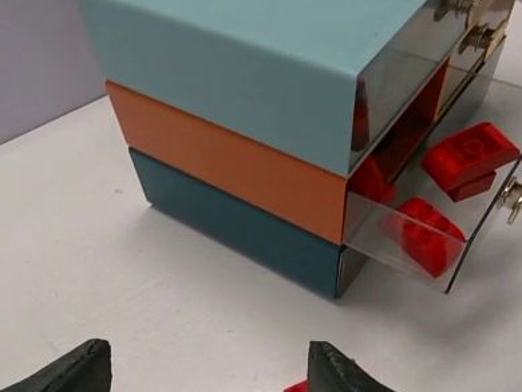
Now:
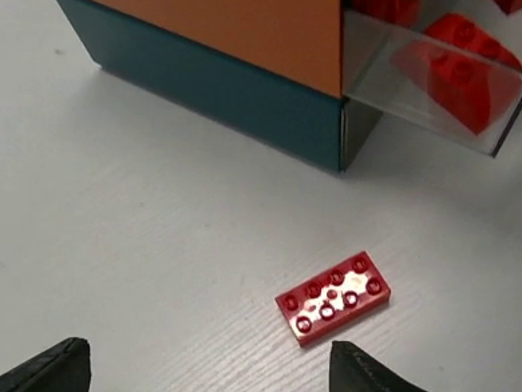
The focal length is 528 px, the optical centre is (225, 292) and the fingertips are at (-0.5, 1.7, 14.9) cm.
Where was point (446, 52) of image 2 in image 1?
[413, 223]
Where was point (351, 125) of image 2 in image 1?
[346, 265]
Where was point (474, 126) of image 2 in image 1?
[433, 272]
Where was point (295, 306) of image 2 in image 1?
out of view
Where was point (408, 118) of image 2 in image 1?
[388, 263]
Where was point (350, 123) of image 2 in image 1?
[345, 264]
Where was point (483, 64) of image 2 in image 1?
[437, 233]
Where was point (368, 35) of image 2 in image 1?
[360, 206]
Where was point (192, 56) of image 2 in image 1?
[231, 207]
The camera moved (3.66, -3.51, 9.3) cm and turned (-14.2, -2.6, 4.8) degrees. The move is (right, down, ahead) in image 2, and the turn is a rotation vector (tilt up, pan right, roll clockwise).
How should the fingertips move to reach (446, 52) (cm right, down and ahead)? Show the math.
In image 1: (413, 223)
Lens distortion: small, but the shift is too small to rely on once the turn is undone
Depth ≈ 22.1 cm
Right of the camera ≈ 9.4 cm
Down from the camera ≈ -10.2 cm
From the fingertips = (right, down, depth) - fingertips = (9.4, -10.2, 22.1) - (-0.5, 1.7, 14.9) = (9.9, -11.9, 7.2) cm
Would closing now pinch that exact spot? no
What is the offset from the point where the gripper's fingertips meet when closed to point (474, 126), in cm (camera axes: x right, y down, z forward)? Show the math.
In image 1: (433, 272)
Lens distortion: small, but the shift is too small to rely on once the turn is undone
Depth ≈ 24.6 cm
Right of the camera = (x - centre x) · depth / focal length = (474 - 225) · 24.6 / 528 = 11.6 cm
Down from the camera = (y - centre y) · depth / focal length = (126 - 292) · 24.6 / 528 = -7.7 cm
From the fingertips = (right, down, depth) - fingertips = (11.6, -7.7, 24.6) - (-0.5, 1.7, 14.9) = (12.1, -9.4, 9.7) cm
Would closing now pinch that exact spot? no
